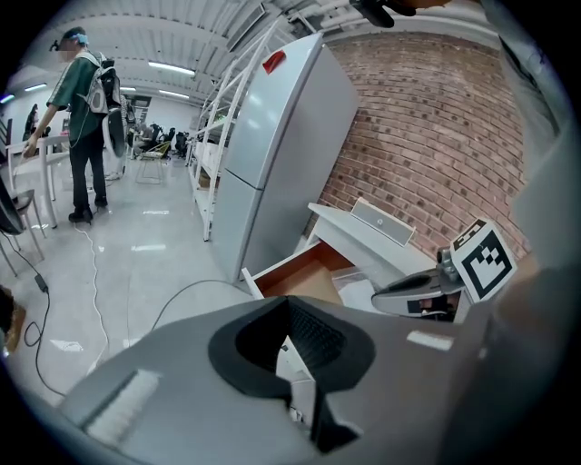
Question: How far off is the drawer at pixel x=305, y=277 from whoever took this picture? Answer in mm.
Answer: 474 millimeters

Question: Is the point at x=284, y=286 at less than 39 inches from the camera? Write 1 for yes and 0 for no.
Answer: 1

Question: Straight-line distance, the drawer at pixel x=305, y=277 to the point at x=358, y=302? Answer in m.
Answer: 0.304 meters

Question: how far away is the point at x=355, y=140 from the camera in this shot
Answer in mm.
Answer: 805 millimeters

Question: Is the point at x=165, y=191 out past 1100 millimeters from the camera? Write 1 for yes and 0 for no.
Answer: 1

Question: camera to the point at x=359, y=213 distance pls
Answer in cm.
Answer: 50.7 centimeters

